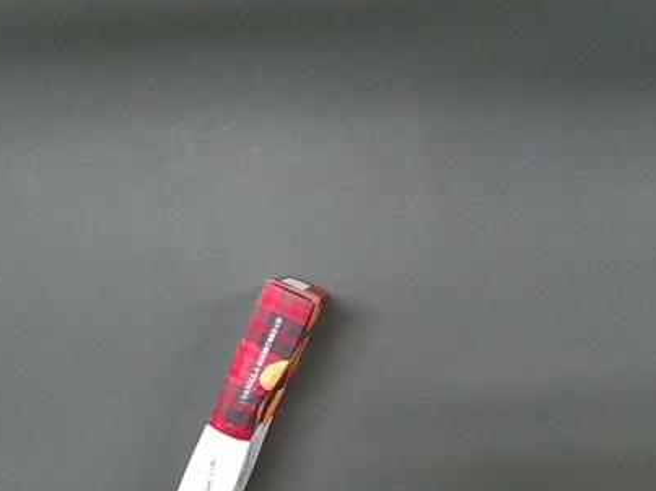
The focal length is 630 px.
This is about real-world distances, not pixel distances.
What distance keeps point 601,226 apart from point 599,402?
0.510ft

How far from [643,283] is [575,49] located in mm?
210

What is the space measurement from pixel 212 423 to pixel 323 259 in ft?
0.56

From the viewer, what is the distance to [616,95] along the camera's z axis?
547 mm

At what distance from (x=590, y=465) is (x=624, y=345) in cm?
11.3

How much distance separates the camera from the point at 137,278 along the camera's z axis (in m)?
0.57

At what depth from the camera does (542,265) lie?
0.55m

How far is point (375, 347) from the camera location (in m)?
0.56

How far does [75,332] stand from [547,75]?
18.62 inches

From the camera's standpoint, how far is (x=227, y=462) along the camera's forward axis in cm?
47.0

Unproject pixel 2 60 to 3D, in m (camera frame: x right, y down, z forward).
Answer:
(-0.287, -0.161, 0.580)

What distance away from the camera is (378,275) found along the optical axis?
556 millimetres

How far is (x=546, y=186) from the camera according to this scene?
548mm

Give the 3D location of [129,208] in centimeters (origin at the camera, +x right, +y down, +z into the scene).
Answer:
(-17.6, -3.1, 57.0)

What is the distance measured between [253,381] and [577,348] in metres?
0.29

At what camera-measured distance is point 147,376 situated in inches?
22.31

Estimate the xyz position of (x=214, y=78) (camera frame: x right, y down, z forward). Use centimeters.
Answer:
(-9.9, -14.4, 56.9)

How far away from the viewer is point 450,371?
21.70 inches

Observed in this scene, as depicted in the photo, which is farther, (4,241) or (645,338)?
(4,241)
